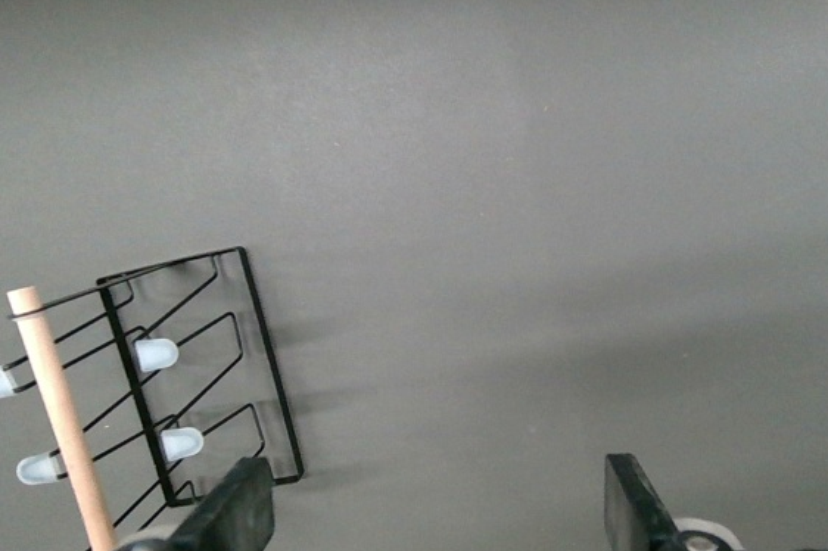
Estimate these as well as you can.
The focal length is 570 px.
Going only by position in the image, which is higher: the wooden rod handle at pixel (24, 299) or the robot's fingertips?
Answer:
the wooden rod handle at pixel (24, 299)
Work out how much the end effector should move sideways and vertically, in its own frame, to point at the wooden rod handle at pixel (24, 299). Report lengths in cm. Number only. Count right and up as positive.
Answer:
(-24.1, 3.6)
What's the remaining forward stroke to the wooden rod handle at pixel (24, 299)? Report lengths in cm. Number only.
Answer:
15.4
